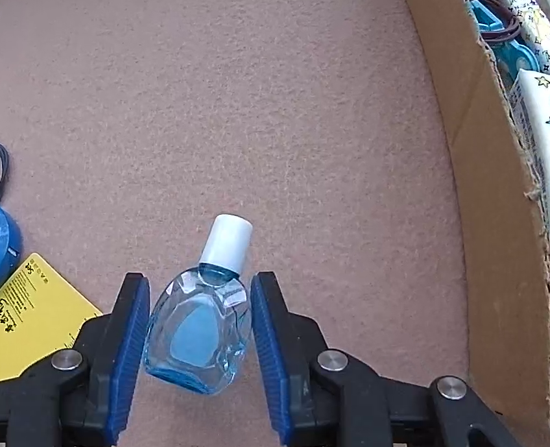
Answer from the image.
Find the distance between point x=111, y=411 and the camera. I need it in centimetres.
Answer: 6.6cm
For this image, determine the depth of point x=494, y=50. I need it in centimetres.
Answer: 15.6cm
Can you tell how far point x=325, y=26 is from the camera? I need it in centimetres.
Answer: 18.1cm
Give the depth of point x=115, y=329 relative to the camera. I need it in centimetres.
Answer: 8.5cm
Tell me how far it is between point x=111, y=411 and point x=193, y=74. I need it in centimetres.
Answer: 15.8cm
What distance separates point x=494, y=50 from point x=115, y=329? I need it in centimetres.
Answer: 19.0cm
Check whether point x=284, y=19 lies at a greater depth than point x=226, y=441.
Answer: yes
